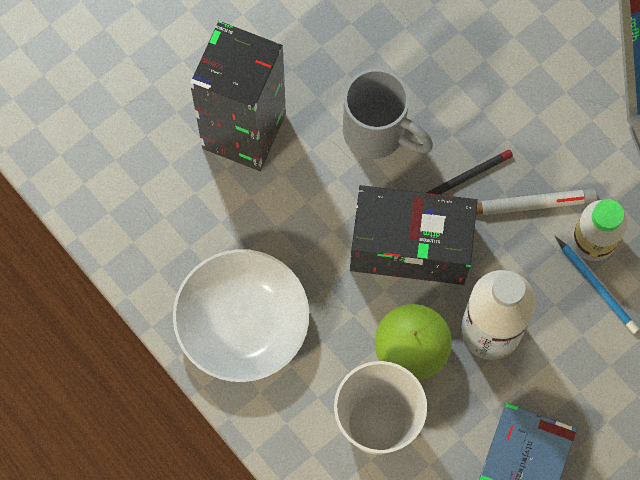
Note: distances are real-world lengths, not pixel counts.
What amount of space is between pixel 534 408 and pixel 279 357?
0.26m

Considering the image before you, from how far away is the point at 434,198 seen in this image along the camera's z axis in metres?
1.74

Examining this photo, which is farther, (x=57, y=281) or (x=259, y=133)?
(x=57, y=281)

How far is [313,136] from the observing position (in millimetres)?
1842

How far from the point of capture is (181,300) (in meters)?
1.76

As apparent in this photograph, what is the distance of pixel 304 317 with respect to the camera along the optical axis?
1.76 meters

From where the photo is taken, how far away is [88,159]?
1834 mm

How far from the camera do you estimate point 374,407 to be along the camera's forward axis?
5.768 feet

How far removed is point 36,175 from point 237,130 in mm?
241

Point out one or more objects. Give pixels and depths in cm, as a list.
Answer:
- mug (379, 109): 184.7 cm
- marker (537, 201): 180.8 cm

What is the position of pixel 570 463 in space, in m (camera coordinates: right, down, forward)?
(0.252, 0.225, 1.747)

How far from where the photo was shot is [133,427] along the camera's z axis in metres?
2.45

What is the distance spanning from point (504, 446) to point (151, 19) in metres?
0.59

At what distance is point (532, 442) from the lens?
1725mm

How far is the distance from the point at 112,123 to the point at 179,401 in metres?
0.71

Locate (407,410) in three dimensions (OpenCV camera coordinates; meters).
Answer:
(0.087, 0.170, 1.738)

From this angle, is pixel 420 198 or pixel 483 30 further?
pixel 483 30

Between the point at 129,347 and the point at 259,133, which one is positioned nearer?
the point at 259,133
